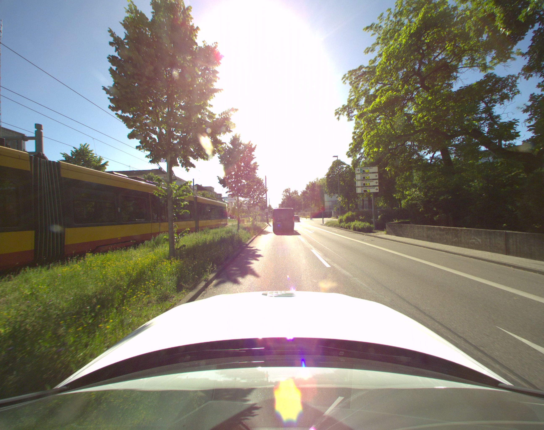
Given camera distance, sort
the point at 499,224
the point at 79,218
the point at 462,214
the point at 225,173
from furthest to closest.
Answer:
the point at 225,173
the point at 499,224
the point at 462,214
the point at 79,218

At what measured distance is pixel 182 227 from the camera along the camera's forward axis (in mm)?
14413

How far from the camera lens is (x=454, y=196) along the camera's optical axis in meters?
10.6

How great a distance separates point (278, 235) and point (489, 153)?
13.8 metres

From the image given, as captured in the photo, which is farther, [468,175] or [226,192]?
[226,192]

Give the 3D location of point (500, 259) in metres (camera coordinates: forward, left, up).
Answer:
(6.16, -6.79, -1.36)

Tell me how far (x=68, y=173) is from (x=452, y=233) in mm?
14555

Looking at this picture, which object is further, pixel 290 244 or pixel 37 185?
pixel 290 244

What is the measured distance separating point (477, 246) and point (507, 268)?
8.27 feet

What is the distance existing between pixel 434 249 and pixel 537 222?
3013mm

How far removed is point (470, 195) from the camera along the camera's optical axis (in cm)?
1023

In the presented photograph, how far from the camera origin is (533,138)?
22.5 ft

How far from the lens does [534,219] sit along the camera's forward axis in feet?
23.0

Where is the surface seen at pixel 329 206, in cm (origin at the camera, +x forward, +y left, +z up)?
(7598, -1997, 253)

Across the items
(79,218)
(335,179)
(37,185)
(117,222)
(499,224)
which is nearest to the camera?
(37,185)

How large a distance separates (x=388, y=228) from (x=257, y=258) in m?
10.5

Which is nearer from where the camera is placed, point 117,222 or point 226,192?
point 117,222

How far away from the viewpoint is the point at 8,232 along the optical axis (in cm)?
500

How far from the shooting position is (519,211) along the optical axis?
24.4 ft

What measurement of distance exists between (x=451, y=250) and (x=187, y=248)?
9.80 m

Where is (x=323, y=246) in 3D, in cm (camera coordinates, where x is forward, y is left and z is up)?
(965, -226, -152)

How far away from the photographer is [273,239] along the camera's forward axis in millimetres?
12572

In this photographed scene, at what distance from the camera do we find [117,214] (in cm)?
891
